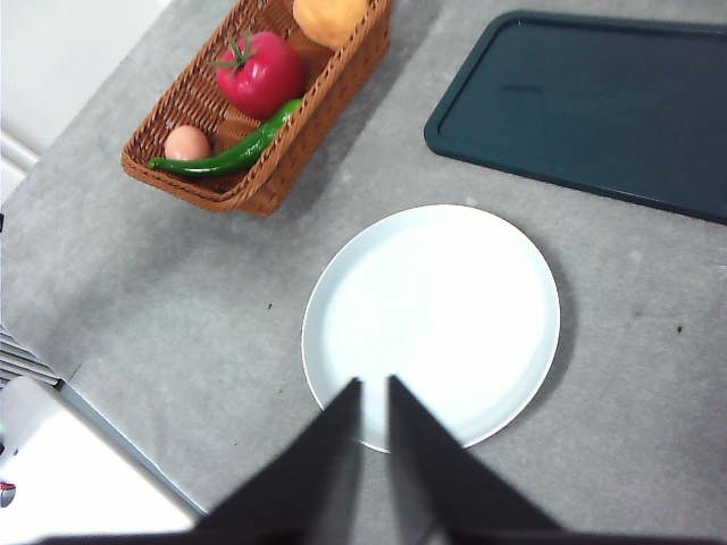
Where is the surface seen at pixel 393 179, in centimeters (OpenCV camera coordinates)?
(1.9, -8.0, 45.1)

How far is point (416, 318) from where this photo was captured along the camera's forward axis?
37.4 centimetres

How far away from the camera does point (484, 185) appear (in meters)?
0.411

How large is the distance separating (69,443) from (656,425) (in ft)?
1.495

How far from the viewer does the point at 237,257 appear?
0.481m

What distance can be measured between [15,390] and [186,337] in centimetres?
19.6

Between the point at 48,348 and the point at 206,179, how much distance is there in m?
0.236

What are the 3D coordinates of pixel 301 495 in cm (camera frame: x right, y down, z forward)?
(-1.0, 3.2, 7.4)

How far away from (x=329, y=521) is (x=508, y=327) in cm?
28.1

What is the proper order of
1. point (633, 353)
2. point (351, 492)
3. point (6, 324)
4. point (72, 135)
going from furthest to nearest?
1. point (72, 135)
2. point (6, 324)
3. point (633, 353)
4. point (351, 492)

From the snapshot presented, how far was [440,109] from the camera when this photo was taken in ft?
1.505

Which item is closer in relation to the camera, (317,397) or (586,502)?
(586,502)

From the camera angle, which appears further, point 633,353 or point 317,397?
point 317,397

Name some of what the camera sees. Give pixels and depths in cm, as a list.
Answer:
- wicker basket (298, 149): 47.3 cm
- tomato (262, 70): 49.0 cm
- green pepper (228, 153): 49.8 cm
- orange-yellow fruit (327, 17): 48.3 cm
- egg (187, 143): 54.0 cm

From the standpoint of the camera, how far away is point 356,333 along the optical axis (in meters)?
0.387

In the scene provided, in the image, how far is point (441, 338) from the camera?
1.178ft

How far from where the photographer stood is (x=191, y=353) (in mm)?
448

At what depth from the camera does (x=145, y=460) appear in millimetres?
418
